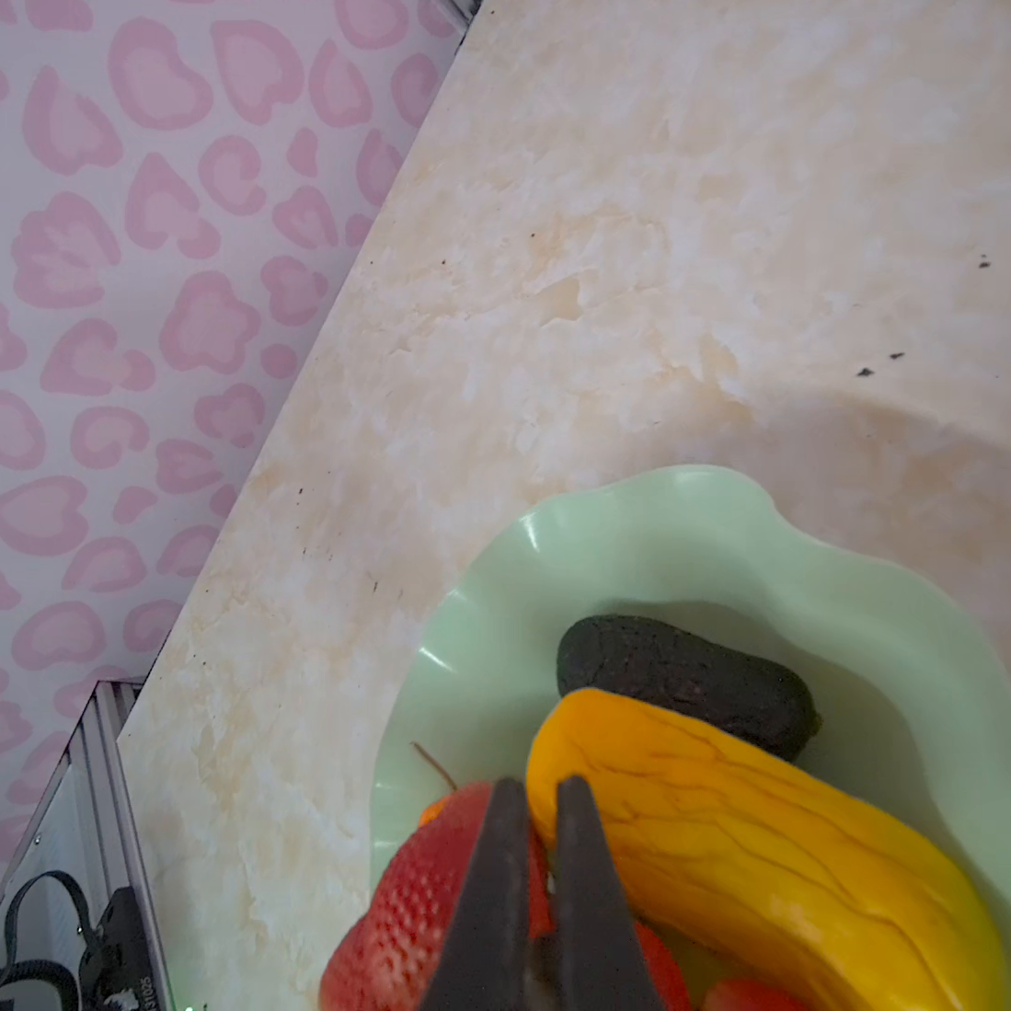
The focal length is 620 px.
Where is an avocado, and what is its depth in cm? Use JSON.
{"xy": [635, 656], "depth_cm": 21.7}
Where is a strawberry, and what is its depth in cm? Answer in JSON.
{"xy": [414, 916], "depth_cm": 12.5}
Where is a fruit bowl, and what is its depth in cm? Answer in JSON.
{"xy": [678, 545], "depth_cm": 21.3}
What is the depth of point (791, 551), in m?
0.178
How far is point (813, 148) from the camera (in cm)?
28.6
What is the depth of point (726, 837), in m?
0.154
